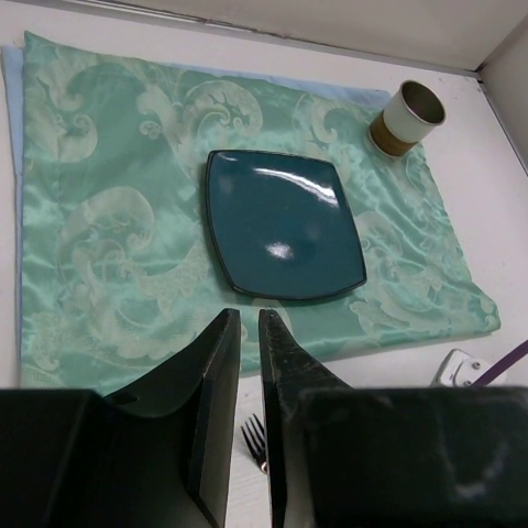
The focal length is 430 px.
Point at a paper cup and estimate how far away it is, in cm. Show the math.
Pixel: (413, 112)
Endpoints: (378, 147), (432, 92)
Size in pixels = sqrt((432 - 378)^2 + (147 - 92)^2) = 77 px
Real size: about 10.5 cm
Depth = focal length * real size / size in pixels = 430 * 10.5 / 77 = 58.6 cm
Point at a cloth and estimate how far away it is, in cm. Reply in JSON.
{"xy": [124, 283], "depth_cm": 39.7}
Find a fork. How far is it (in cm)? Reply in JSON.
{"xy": [252, 429], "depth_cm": 39.3}
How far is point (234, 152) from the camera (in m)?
0.490
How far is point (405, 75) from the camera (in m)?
0.743
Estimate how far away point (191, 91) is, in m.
0.515
